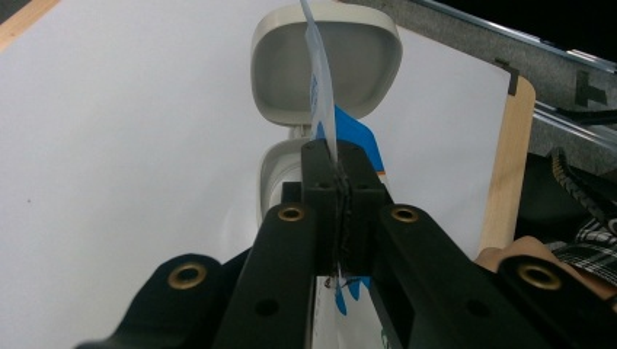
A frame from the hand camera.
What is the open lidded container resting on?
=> It is resting on a white surface.
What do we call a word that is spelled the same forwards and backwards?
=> It is called a palindrome.
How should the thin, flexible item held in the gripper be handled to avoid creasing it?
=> Grip it gently and keep it flat, without bending or twisting it.
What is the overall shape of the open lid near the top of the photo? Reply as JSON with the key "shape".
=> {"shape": "rounded square"}
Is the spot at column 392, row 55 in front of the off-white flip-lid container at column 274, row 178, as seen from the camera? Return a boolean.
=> True
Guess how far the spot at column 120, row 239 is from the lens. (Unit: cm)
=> 25.8 cm
